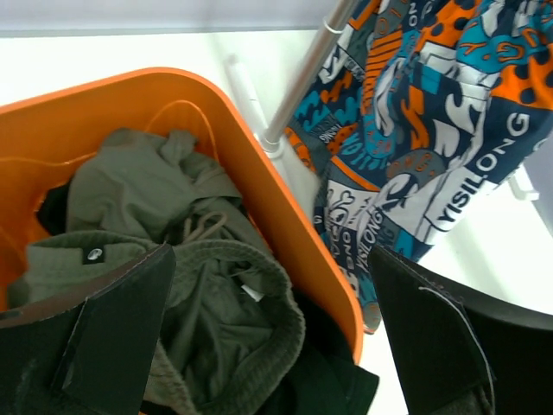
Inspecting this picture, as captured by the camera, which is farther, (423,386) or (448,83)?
(448,83)

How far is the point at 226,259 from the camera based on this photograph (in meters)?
0.35

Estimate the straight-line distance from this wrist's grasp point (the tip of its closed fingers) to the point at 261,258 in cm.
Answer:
18.0

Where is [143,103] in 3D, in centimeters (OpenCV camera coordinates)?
(-15.8, -12.6, 39.2)

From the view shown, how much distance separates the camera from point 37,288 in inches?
9.88

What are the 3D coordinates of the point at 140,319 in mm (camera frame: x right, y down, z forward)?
(-46, 36, 111)

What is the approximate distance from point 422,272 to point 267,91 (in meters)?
0.56

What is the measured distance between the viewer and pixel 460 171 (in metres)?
0.25

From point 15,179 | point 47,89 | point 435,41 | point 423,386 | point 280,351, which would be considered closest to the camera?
point 423,386

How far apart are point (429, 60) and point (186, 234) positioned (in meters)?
0.26

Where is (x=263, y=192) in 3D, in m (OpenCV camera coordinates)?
(-0.017, -0.021, 0.389)

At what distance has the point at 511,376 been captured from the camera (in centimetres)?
6.2

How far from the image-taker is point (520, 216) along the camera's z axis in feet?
2.19

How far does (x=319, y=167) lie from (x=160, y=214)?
0.32m

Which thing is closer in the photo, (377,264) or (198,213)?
(377,264)

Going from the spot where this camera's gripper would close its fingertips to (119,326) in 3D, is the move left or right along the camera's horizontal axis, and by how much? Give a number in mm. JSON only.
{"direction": "left", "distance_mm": 44}

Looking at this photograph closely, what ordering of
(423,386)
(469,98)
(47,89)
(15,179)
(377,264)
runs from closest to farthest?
1. (423,386)
2. (377,264)
3. (469,98)
4. (15,179)
5. (47,89)

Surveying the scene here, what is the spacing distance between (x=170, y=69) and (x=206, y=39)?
29.4 centimetres

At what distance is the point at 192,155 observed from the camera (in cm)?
39.1

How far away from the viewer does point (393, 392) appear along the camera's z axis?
0.48m

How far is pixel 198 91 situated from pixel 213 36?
0.30 meters

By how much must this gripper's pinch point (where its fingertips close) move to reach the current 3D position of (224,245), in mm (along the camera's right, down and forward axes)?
(-48, 13, 168)

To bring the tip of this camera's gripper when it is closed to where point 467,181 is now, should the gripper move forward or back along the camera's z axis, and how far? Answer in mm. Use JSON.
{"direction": "forward", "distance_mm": 94}

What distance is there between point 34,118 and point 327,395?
1.239ft

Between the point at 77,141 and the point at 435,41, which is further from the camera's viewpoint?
the point at 77,141

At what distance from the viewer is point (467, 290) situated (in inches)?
3.67

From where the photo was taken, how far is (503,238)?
635 millimetres
